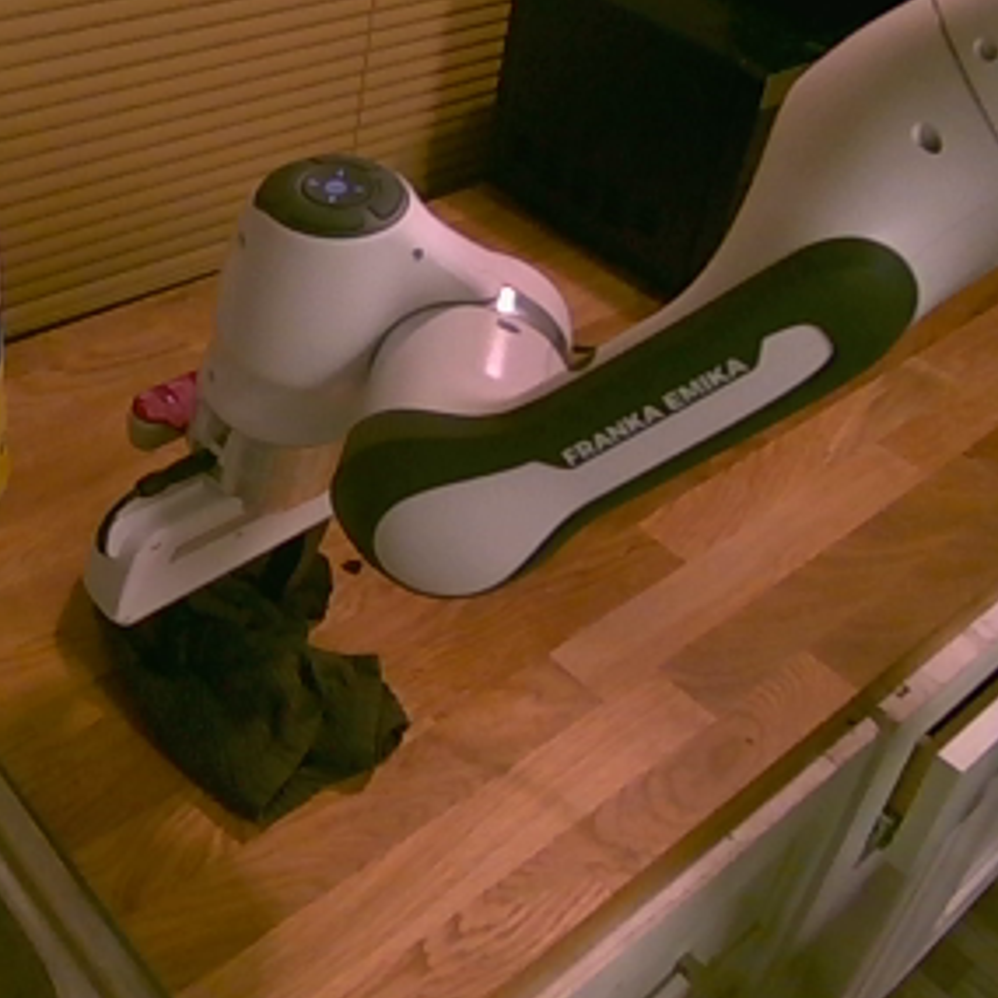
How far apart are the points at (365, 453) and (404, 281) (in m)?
0.089
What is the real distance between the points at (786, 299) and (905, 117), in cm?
8.1
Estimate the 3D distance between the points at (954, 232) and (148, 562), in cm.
40.6
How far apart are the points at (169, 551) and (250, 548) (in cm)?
7.2
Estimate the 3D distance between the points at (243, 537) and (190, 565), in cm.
3.6
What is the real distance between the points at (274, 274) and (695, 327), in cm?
19.2
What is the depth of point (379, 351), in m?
0.677
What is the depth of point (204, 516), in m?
0.724
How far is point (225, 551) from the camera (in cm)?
76.5
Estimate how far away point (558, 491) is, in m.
0.579
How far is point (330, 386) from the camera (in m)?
0.672
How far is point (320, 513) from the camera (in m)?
0.814
